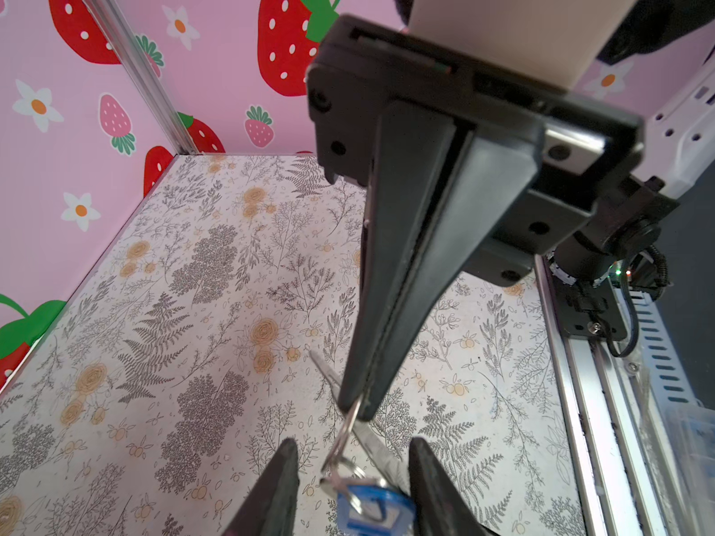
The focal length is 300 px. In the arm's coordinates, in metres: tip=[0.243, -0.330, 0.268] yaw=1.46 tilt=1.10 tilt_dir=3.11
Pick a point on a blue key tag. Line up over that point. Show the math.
Blue key tag: pixel (387, 505)
Going straight down, the gripper lands at: (391, 495)
Offset right in the image ≈ 0.010 m
Offset up in the image ≈ -0.013 m
Image right, in the arm's axes = (cos(yaw), sin(yaw)) = (cos(1.46), sin(1.46)) = (0.111, 0.994)
Image up, in the arm's axes = (-sin(yaw), cos(yaw)) = (-0.994, 0.111)
Move = offset right × image right + offset up × image up = 0.010 × (0.111, 0.994) + (-0.013) × (-0.994, 0.111) = (0.014, 0.008) m
Target = tip + move = (0.243, -0.330) + (0.014, 0.008) = (0.257, -0.322) m
Distance to move = √(0.014² + 0.008²) = 0.016 m
Lined up to begin with (within 0.02 m)? 0.016 < 0.02, so yes
